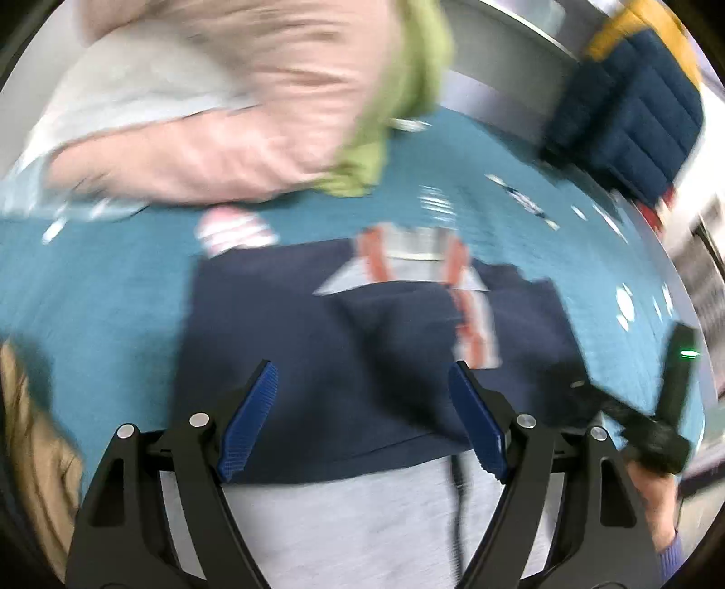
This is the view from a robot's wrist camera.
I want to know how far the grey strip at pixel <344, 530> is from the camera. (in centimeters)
14.2cm
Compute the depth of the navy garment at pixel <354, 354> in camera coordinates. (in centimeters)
22.3cm
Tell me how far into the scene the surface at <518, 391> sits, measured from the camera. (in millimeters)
236mm
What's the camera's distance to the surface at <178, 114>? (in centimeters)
19.4cm
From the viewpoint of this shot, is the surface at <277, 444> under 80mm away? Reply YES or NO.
NO
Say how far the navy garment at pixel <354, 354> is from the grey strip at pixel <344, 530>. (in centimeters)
14.3cm
